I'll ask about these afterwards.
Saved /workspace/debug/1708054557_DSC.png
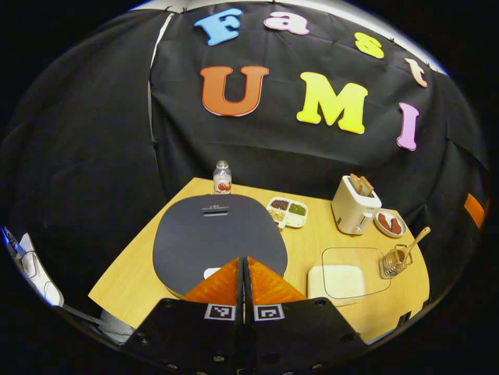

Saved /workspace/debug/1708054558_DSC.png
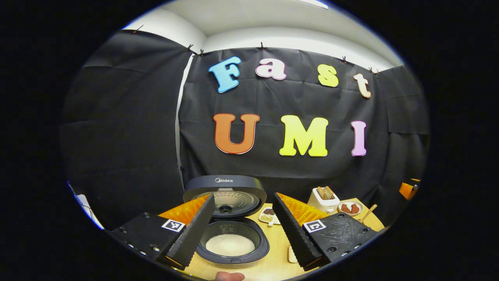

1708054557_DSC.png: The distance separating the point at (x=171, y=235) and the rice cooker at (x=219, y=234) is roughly 7.3 centimetres.
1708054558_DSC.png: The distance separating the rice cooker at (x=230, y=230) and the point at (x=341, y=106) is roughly 104.5 centimetres.
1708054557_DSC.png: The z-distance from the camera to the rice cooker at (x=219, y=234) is 23.5 centimetres.
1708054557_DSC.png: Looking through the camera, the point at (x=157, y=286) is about 27.4 centimetres away.
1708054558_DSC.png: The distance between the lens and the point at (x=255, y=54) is 77.8 centimetres.
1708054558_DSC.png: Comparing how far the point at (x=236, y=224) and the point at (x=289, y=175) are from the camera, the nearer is the point at (x=236, y=224).
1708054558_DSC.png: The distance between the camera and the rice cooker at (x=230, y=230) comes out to 34.9 centimetres.
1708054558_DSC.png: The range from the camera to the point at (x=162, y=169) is 67.3 centimetres.
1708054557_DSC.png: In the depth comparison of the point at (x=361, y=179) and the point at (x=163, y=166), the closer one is the point at (x=361, y=179).
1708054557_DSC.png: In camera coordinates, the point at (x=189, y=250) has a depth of 20.2 centimetres.
